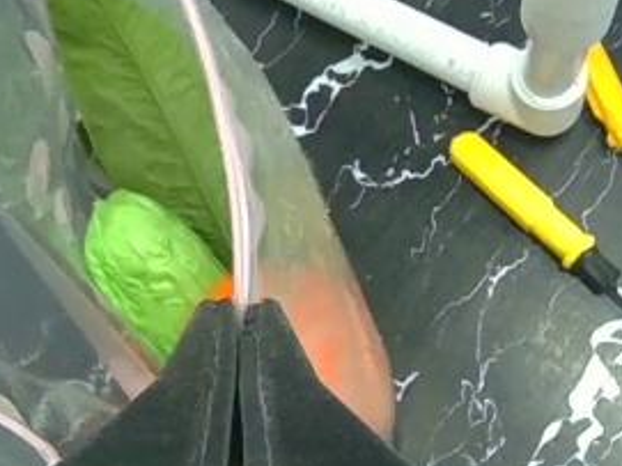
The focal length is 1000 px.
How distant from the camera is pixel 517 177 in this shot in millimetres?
474

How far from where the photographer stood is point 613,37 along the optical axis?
49.9 cm

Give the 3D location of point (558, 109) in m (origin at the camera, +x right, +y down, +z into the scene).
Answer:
(0.109, -0.055, 0.445)

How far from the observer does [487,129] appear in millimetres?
497

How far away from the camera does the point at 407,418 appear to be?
0.472m

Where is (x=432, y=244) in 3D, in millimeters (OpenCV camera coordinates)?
(58, 5, 489)

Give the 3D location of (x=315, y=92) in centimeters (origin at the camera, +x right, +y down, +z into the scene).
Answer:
(0.2, -7.3, 51.7)

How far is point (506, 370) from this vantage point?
0.470m

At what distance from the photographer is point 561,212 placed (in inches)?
18.99

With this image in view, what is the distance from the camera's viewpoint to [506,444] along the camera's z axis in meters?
0.462

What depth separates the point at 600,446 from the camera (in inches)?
17.95

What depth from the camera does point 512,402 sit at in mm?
466
